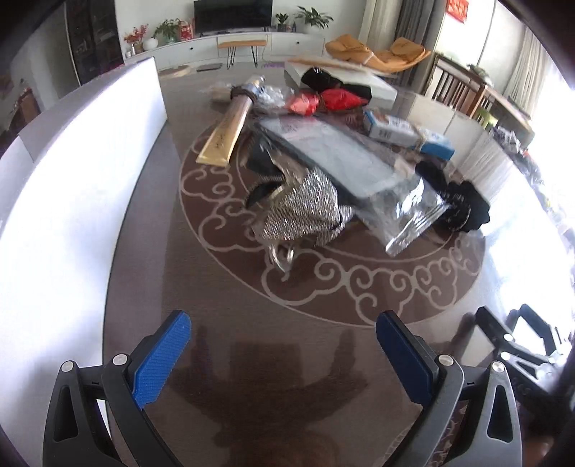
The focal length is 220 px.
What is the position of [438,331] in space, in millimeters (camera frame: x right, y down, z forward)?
(118, 62, 128)

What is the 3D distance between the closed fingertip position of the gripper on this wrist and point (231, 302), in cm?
3.1

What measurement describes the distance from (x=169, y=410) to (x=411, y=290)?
18.4cm

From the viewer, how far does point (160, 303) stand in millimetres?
127

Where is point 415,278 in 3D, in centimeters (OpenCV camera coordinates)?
(10.4, 2.2, 14.8)

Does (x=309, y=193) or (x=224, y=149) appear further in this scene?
(x=224, y=149)

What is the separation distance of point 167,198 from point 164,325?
120mm

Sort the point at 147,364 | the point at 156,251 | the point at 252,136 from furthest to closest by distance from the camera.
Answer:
the point at 252,136
the point at 156,251
the point at 147,364

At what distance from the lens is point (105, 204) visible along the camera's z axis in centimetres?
12.8

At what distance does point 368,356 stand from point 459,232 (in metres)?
0.17

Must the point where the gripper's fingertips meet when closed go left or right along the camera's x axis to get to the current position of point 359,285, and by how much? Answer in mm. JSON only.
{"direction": "right", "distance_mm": 53}

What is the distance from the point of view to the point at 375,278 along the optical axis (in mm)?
146

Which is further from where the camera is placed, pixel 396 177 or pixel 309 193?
pixel 396 177

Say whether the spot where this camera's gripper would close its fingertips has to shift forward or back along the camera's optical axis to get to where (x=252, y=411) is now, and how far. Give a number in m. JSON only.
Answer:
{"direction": "back", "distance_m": 0.029}

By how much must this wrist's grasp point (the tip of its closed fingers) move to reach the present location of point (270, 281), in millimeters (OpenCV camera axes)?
(-7, -14, 10)

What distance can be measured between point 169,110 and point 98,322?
299 millimetres

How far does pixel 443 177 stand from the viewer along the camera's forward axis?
0.16 m

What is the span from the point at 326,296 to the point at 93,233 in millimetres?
169

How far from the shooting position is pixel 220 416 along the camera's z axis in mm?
98

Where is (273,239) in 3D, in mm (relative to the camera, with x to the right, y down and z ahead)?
(-4, -5, 110)

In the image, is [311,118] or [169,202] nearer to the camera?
[169,202]

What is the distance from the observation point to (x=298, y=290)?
139 millimetres

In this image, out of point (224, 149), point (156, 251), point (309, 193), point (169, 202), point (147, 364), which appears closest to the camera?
point (147, 364)

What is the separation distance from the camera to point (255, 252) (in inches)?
5.89

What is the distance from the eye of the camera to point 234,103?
0.20 metres

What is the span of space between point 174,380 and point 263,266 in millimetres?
95

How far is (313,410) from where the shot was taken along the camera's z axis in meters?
0.10
